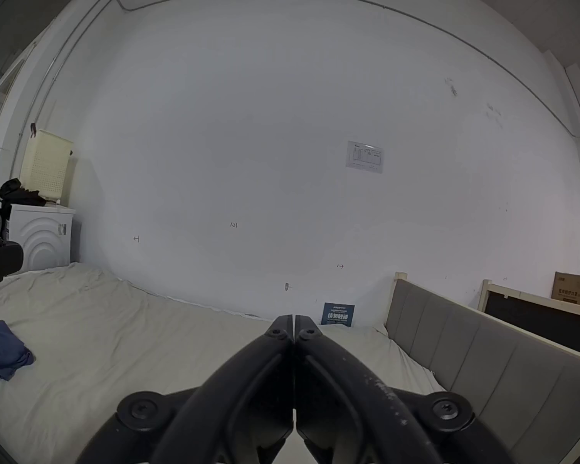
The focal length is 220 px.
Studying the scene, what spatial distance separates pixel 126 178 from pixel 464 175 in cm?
230.2

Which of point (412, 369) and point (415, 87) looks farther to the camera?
point (415, 87)

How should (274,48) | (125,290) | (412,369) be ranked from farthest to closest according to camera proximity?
(274,48) > (125,290) > (412,369)

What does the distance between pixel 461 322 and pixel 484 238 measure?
1.093 meters

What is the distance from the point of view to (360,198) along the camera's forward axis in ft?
3.836

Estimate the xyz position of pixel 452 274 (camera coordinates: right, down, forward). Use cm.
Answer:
(106.2, 29.6, 116.5)

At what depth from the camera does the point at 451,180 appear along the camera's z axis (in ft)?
3.825

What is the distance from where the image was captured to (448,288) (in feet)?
3.820

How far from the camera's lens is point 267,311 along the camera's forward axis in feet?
3.821

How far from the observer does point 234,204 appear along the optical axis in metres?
1.166

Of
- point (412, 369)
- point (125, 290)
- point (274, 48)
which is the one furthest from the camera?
point (274, 48)

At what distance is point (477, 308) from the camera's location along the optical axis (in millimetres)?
1160

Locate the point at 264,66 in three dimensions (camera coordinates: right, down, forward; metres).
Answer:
(-0.176, -1.069, 1.148)

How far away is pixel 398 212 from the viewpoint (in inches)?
46.03

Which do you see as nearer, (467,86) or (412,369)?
(412,369)

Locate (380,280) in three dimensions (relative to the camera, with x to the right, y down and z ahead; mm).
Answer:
(514, 281, 1168)

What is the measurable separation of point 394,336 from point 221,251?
3.294 feet

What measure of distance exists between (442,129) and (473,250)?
87.8 cm

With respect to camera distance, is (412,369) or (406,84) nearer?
(412,369)

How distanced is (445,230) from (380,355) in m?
0.902

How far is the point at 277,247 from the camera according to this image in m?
1.169

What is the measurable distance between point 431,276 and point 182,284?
1509 mm

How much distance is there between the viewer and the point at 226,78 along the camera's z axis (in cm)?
114.8
